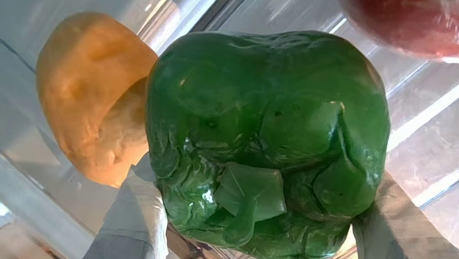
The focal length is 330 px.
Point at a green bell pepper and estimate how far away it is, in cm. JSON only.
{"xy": [265, 138], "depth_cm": 8.3}
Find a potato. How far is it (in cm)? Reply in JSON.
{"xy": [95, 95], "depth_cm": 13.9}
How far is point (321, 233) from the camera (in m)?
0.095
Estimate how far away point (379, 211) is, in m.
0.089
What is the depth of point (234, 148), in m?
0.086
